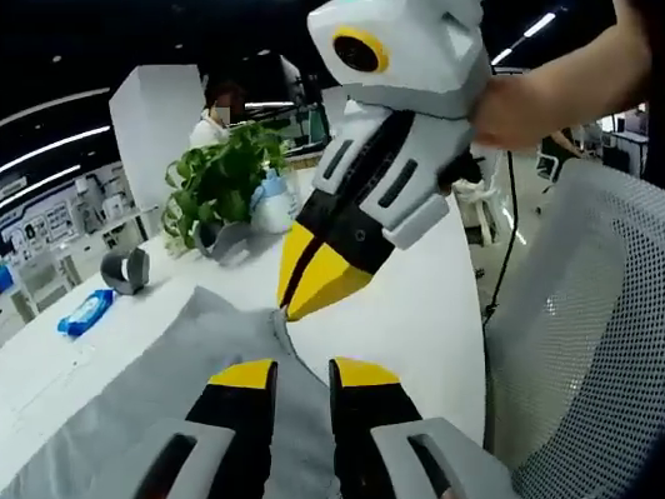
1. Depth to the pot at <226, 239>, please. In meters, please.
0.525 m
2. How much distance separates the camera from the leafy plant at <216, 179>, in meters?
0.561 m
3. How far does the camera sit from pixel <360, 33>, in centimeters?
7.8 cm
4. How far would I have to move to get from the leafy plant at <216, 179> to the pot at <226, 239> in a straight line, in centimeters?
15.4 cm
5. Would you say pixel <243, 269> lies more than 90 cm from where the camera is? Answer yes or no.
No
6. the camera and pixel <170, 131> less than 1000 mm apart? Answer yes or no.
No
